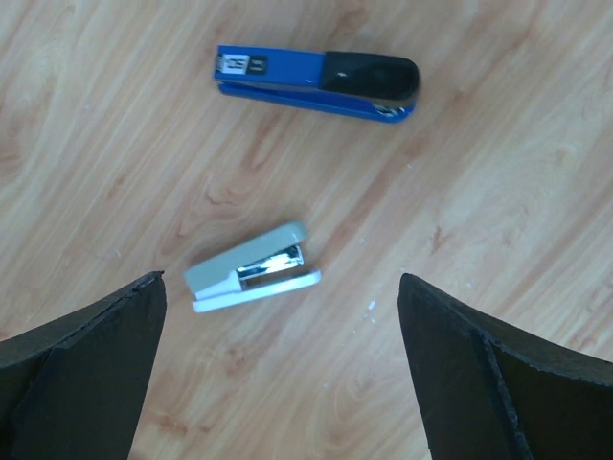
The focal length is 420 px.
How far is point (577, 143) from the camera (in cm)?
31.2
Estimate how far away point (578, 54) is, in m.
0.305
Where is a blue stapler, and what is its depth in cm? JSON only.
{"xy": [359, 85], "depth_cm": 26.7}
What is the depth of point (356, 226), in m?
0.336
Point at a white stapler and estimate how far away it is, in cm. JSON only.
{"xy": [224, 287], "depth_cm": 32.5}
